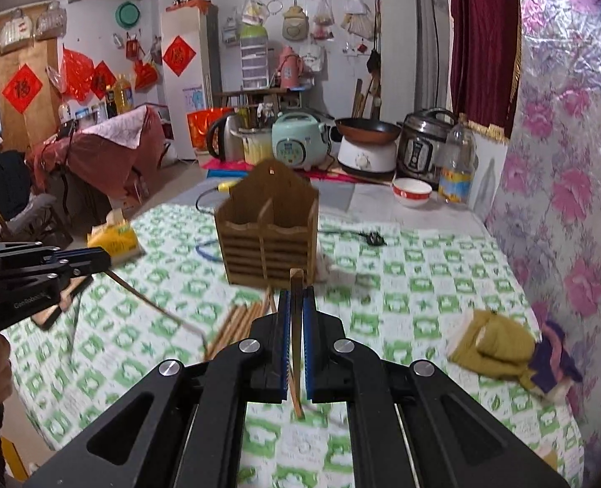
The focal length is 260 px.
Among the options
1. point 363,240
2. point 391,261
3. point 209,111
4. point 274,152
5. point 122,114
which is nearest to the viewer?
point 391,261

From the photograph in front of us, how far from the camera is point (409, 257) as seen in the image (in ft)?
1.564

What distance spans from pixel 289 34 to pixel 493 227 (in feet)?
7.543

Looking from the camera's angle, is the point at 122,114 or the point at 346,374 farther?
the point at 122,114

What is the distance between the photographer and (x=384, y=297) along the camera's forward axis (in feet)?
1.264

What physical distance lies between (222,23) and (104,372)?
287.0 cm

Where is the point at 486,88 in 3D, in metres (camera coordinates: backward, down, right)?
(-0.578, -0.517, 0.638)

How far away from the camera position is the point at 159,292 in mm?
392

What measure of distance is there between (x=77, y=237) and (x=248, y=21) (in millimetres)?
2460

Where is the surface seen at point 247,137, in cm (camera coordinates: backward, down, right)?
(-98.9, -44.0, -22.3)

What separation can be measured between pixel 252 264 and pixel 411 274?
0.279m

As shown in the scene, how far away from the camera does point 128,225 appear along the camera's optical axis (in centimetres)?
45.9

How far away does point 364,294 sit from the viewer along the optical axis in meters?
0.394

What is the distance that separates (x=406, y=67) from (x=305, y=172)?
5.361 ft

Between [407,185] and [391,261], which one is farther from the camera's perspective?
[407,185]

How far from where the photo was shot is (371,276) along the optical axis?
1.411 feet

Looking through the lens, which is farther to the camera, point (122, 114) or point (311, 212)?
point (122, 114)

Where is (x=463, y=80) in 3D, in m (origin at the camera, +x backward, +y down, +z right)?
(-0.708, -0.636, 0.654)

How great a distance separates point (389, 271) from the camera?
444 millimetres

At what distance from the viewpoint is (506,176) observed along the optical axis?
19.72 inches

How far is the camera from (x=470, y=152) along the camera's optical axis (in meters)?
0.633

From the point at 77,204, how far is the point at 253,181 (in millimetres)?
2400

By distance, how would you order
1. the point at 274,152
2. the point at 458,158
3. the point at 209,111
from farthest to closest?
the point at 209,111 > the point at 274,152 > the point at 458,158
